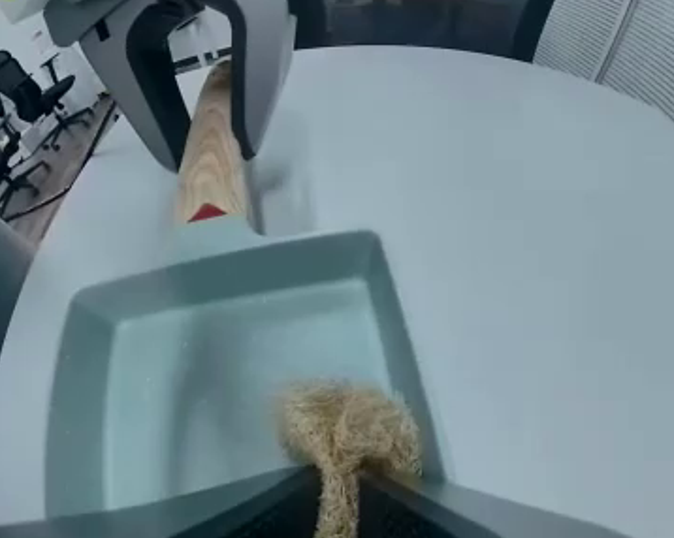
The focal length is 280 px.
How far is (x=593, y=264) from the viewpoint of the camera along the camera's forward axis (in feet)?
0.486

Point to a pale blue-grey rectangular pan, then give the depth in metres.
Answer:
(211, 367), 0.126 metres

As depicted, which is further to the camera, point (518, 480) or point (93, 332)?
point (93, 332)

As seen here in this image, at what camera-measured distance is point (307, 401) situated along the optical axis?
0.366 feet

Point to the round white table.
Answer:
[590, 290]

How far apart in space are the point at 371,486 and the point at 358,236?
99mm

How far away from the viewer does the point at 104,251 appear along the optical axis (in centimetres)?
18.5

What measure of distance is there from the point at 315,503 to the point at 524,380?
108 millimetres

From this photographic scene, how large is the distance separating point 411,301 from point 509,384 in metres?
0.062

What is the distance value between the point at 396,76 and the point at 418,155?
0.517ft

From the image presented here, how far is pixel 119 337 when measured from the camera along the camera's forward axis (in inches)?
5.46

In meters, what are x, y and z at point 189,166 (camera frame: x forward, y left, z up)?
(0.143, 0.076, 0.056)

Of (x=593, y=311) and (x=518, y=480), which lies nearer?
(x=518, y=480)

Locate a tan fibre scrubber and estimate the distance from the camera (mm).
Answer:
[349, 435], 99 mm

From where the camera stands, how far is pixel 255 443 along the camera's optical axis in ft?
0.341

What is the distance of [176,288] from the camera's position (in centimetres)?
13.3

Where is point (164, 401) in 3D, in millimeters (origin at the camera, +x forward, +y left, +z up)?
(117, 85, -61)

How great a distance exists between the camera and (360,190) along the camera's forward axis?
19.1 cm

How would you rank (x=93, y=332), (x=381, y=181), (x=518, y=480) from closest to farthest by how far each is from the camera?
(x=518, y=480) → (x=93, y=332) → (x=381, y=181)

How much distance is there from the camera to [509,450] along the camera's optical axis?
9.3cm
